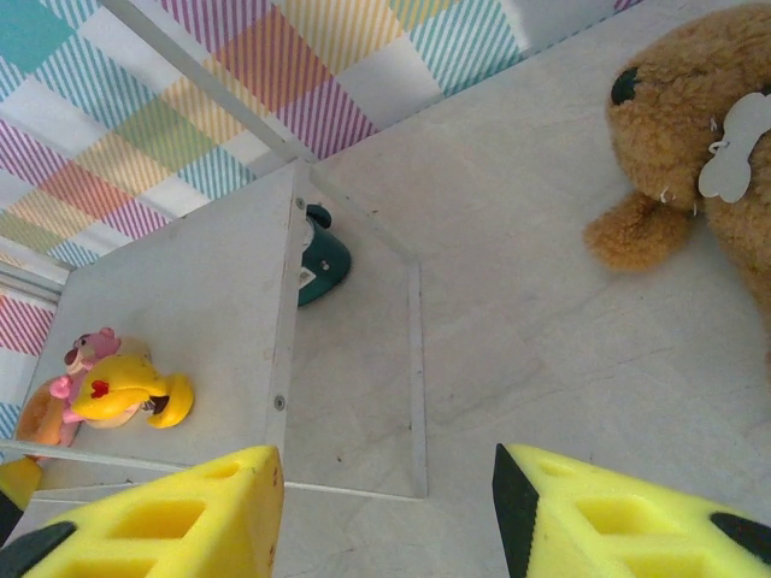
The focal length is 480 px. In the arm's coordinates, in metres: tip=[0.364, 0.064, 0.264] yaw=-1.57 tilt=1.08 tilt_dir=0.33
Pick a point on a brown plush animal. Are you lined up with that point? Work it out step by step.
Brown plush animal: at (670, 99)
Where the gripper would land if lowered vertically: (603, 531)
Gap right in the picture: about 0.097 m
Gap up in the picture: about 0.199 m
Picture right, in the arm's axes = (cos(yaw), sin(yaw)) = (cos(-1.57), sin(-1.57)) = (0.001, -1.000)
Picture up, in the arm's axes = (-sin(yaw), cos(yaw)) = (1.000, 0.001)
Move = gap right * picture right + gap up * picture up = 0.097 * (0.001, -1.000) + 0.199 * (1.000, 0.001) = (0.199, -0.097) m
Target = tip + move = (0.364, 0.064) + (0.199, -0.097) = (0.563, -0.033) m
Length of the move = sqrt(0.199^2 + (-0.097)^2) = 0.221 m
Lined up (within 0.02 m)? 0.221 >= 0.02, so no
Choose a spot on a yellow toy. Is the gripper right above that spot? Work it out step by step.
Yellow toy: at (118, 382)
Where the gripper would land if lowered vertically: (603, 531)
Gap right in the picture: about -0.181 m
Gap up in the picture: about 0.063 m
Picture right, in the arm's axes = (cos(yaw), sin(yaw)) = (cos(-1.57), sin(-1.57)) = (0.001, -1.000)
Picture up, in the arm's axes = (-sin(yaw), cos(yaw)) = (1.000, 0.001)
Move = gap right * picture right + gap up * picture up = -0.181 * (0.001, -1.000) + 0.063 * (1.000, 0.001) = (0.063, 0.181) m
Target = tip + move = (0.364, 0.064) + (0.063, 0.181) = (0.427, 0.245) m
Length of the move = sqrt(0.063^2 + 0.181^2) = 0.192 m
Lined up (within 0.02 m)? 0.192 >= 0.02, so no
